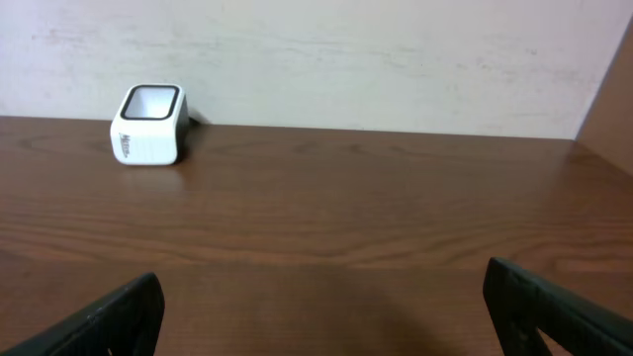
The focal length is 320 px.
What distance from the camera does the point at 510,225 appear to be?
39.2cm

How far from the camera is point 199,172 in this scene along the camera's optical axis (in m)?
0.46

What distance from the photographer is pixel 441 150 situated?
56.2 cm

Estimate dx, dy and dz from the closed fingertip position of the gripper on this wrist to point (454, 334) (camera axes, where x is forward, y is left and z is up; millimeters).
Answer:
(170, -117, -97)

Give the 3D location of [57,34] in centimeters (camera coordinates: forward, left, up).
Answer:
(52.2, 42.0, 23.4)

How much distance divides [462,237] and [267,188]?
0.816 ft

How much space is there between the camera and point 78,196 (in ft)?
1.30

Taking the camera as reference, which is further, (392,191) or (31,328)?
(392,191)

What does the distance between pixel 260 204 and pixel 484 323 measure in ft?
0.88

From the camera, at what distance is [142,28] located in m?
0.52

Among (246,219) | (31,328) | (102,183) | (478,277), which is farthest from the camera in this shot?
(102,183)

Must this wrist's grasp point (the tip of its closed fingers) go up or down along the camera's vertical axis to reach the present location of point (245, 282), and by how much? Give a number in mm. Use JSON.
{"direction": "down", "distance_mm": 64}

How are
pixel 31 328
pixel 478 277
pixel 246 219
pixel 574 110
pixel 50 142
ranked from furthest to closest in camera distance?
1. pixel 574 110
2. pixel 50 142
3. pixel 246 219
4. pixel 478 277
5. pixel 31 328

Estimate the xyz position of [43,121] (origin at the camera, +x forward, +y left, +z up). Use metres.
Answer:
(0.575, 0.490, 0.101)

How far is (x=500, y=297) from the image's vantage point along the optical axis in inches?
3.43

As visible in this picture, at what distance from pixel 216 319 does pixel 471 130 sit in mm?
570

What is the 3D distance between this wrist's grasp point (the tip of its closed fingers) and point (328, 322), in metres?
0.20

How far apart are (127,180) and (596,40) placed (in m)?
0.78

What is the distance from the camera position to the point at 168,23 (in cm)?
51.7

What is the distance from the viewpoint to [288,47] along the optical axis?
1.775 feet

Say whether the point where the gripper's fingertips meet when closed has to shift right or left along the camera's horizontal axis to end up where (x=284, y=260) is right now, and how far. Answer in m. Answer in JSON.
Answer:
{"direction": "left", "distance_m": 0.029}

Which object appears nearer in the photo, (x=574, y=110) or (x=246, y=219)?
(x=246, y=219)

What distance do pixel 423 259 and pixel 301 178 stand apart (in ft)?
0.66

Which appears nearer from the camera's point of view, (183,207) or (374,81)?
(183,207)

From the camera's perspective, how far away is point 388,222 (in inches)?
15.23

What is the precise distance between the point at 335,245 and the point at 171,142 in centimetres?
27.6

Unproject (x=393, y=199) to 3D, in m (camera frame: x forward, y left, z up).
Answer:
(0.429, -0.106, -0.030)
